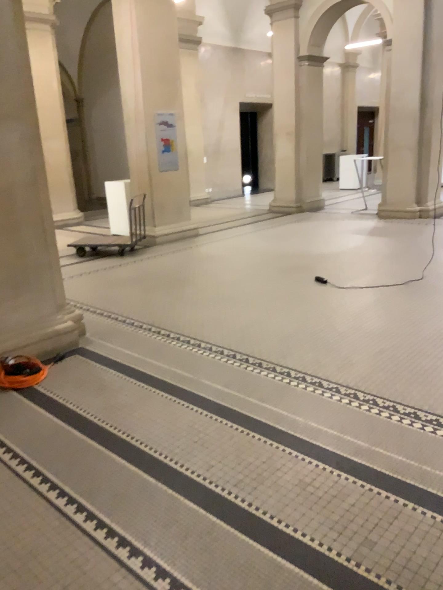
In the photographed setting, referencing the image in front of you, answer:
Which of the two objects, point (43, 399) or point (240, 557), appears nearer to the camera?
point (240, 557)

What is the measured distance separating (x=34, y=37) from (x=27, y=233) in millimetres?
2067

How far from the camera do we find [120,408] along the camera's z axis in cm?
307

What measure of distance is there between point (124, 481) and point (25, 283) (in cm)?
202

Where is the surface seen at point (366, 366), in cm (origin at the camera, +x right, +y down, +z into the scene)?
(102, 54, 345)

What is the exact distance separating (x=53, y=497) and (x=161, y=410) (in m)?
0.87

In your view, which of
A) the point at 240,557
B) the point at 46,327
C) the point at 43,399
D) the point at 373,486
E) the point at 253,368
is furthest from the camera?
the point at 46,327

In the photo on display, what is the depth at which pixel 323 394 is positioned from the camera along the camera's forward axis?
311 centimetres

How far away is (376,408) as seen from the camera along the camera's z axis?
291 centimetres

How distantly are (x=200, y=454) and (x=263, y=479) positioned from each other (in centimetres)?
38

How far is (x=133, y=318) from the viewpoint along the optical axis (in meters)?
4.63

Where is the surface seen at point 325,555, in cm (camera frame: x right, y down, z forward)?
(40, 102, 189)

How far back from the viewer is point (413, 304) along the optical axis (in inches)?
182

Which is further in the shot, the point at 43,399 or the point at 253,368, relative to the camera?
the point at 253,368

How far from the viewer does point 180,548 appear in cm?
196

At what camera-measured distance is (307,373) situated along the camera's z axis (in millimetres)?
3398

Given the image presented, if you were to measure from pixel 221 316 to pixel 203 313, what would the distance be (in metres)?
0.19

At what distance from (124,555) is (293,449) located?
99 cm

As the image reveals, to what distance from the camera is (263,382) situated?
3.30m

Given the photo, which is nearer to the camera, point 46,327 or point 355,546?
point 355,546

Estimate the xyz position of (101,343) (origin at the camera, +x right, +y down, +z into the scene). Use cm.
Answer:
(-99, 46, 411)

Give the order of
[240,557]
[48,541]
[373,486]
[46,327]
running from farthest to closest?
[46,327] → [373,486] → [48,541] → [240,557]

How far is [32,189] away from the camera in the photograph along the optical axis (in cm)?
376
